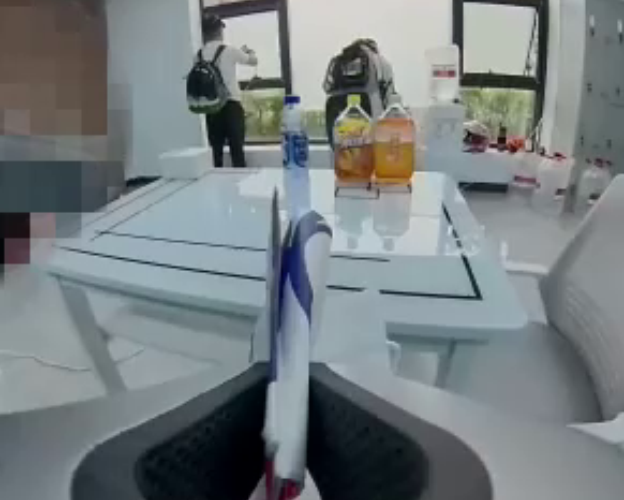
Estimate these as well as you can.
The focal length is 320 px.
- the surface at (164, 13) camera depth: 267 cm
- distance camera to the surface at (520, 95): 283 cm
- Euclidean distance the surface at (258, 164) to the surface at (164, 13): 194 cm
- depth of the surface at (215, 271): 44 cm
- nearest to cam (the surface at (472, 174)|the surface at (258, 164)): the surface at (472, 174)
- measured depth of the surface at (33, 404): 101 cm
